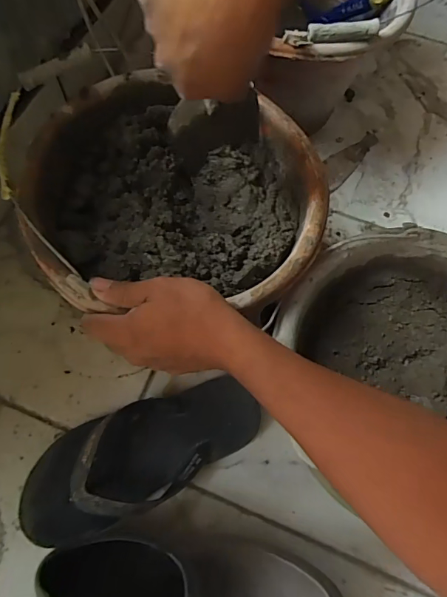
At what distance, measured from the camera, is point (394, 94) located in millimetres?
684

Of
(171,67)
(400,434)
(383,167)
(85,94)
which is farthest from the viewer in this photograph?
(383,167)

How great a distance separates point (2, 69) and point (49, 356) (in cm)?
34.8

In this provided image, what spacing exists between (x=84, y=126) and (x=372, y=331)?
0.36 meters

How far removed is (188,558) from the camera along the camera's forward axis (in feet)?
1.26

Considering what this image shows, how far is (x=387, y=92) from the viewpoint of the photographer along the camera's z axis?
68.6 cm

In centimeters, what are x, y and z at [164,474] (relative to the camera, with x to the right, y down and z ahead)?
(-6.3, 18.8, 46.5)

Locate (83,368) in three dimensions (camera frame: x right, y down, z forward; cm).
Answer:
(-17.0, 8.4, 52.1)

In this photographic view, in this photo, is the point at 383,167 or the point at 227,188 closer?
the point at 227,188

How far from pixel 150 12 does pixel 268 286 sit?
0.21m

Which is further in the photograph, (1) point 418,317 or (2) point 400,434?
(1) point 418,317

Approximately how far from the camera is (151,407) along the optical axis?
1.589ft

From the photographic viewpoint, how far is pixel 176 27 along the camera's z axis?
27.1 centimetres

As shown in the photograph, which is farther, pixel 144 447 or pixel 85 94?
pixel 144 447

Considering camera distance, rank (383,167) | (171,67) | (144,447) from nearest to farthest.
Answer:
(171,67)
(144,447)
(383,167)

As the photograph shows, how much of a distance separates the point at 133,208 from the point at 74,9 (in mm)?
337

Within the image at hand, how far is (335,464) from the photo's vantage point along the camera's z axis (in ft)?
0.86

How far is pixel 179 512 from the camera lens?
0.46m

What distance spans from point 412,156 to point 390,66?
182mm

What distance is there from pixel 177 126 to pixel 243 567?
406mm

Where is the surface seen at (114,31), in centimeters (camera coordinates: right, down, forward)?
(-15.5, -37.8, 60.0)

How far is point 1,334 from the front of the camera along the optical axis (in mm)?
540

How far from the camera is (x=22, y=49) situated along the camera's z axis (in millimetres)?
524
